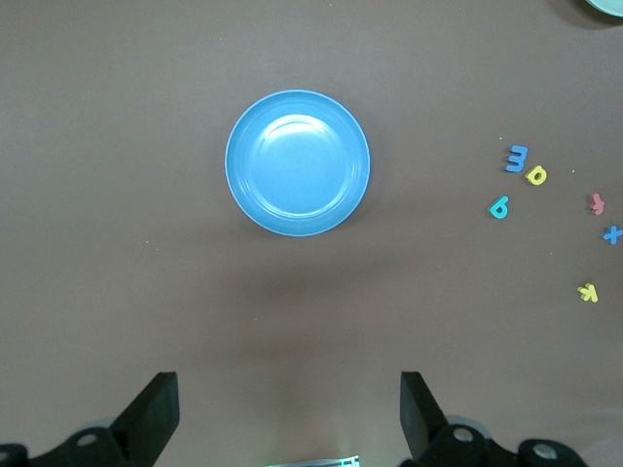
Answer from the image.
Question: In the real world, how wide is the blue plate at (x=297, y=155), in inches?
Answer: 8 inches

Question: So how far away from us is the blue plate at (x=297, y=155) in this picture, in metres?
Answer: 0.53 metres

